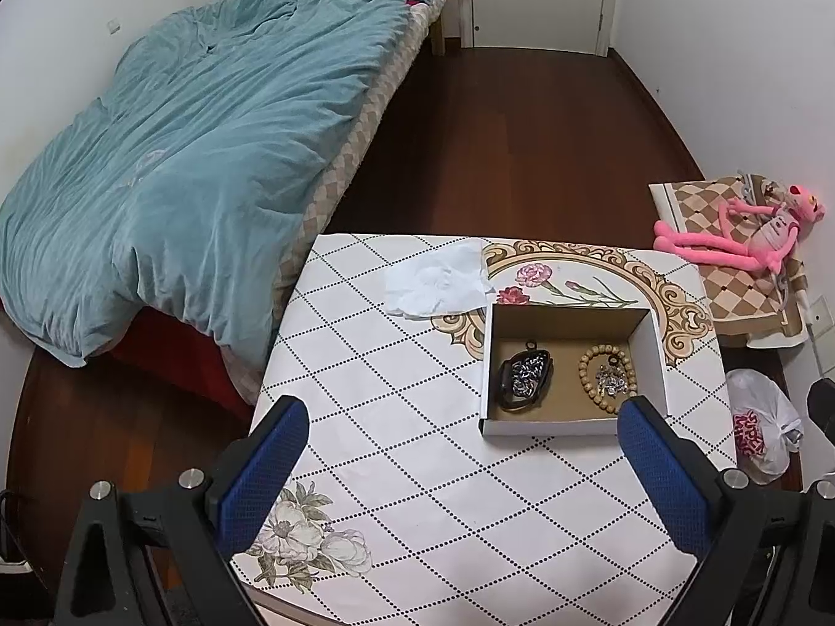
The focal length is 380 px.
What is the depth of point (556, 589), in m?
0.272
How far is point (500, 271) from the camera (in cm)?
48.8
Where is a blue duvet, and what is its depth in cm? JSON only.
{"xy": [172, 196], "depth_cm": 36.7}
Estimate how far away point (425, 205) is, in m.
1.205
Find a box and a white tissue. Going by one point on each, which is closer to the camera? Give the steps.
Box: pixel (566, 332), depth: about 41.4 cm
White tissue: pixel (446, 279), depth: about 47.3 cm
Comparison: 41.4 < 47.3
Answer: box
